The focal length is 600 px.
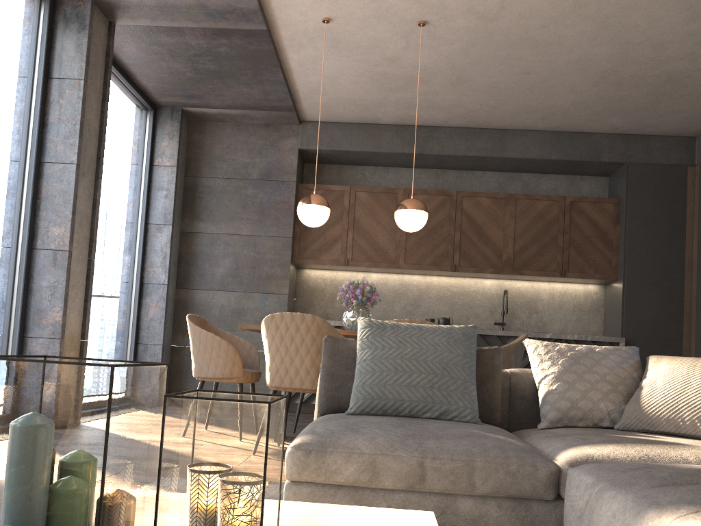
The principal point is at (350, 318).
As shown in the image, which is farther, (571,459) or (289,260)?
(289,260)

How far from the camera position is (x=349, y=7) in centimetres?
427

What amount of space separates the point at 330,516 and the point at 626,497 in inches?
28.9

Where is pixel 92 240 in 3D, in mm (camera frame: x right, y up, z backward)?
(-1896, 571, -4446)

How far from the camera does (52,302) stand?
409 cm

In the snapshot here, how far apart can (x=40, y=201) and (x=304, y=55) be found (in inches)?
93.7

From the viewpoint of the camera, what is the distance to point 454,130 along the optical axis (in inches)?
248

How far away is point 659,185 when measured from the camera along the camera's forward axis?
6148mm

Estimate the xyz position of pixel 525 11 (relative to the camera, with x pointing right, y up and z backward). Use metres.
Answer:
(1.21, 2.12, -4.19)

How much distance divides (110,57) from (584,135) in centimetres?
455

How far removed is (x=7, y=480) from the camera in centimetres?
74

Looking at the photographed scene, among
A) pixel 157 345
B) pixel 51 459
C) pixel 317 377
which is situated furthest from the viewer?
pixel 157 345

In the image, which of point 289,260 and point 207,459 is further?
point 289,260

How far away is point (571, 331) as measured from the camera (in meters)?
6.60

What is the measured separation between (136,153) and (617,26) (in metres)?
4.26

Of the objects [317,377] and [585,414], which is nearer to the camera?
[585,414]

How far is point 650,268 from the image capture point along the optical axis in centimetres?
610

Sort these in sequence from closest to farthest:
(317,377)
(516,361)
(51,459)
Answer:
(51,459)
(317,377)
(516,361)

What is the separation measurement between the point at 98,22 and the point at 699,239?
18.6 feet

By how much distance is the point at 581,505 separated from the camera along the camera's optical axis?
160 cm

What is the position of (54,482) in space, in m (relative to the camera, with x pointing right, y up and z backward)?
(-0.36, -0.20, -0.74)

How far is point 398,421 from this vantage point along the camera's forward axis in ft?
7.16

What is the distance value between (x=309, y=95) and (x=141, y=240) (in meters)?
2.17
